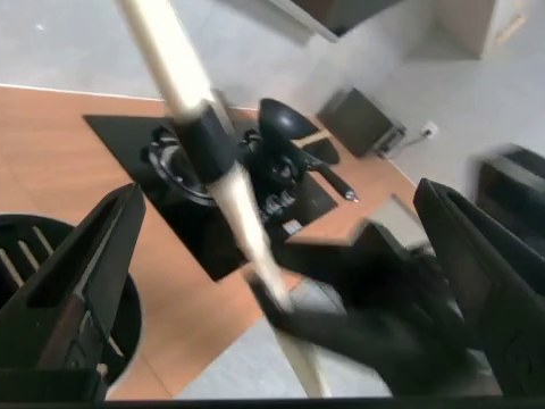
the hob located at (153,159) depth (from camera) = 74 centimeters.
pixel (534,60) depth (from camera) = 157 centimeters.
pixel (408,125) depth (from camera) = 183 centimeters.
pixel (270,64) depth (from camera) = 114 centimeters.
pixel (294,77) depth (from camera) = 129 centimeters.
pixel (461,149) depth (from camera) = 178 centimeters.
